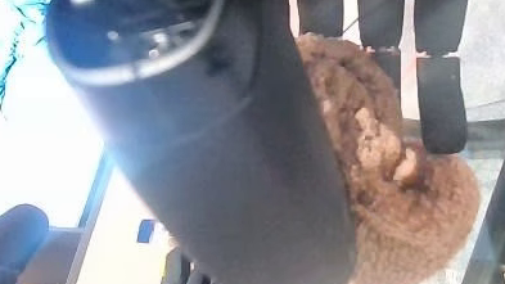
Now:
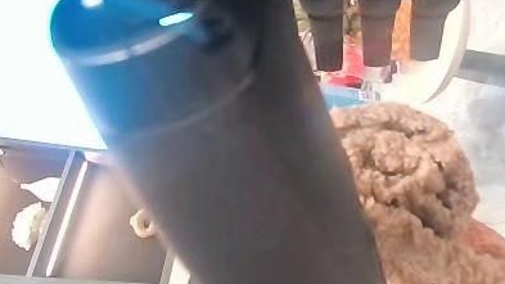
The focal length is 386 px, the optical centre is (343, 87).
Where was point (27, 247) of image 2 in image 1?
out of view
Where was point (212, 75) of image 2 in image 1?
moved
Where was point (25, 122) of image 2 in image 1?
out of view
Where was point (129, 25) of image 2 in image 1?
moved
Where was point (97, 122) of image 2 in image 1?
on the gripper
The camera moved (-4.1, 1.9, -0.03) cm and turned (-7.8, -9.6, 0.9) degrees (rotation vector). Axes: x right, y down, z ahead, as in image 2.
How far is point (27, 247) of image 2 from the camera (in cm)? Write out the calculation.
In image 1: out of view, so can't triangulate
Depth: about 110.7 cm
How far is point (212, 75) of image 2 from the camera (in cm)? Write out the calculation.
In image 1: it moved, so can't triangulate
Depth: about 5.4 cm
